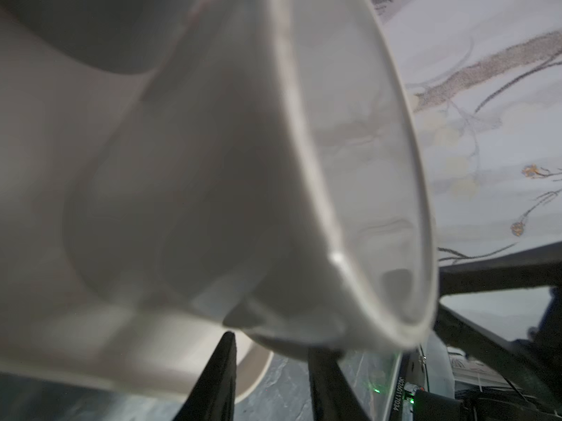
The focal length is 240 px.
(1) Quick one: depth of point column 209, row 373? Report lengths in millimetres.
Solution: 71 mm
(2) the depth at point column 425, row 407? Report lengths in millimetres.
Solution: 294 mm
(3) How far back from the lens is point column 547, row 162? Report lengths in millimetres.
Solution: 396 mm
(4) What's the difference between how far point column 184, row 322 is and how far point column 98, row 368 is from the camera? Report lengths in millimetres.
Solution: 30 mm
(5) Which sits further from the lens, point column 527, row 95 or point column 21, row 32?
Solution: Point column 527, row 95
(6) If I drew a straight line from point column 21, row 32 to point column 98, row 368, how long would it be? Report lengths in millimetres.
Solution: 126 mm
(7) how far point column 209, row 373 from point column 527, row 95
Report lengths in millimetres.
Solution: 554 mm
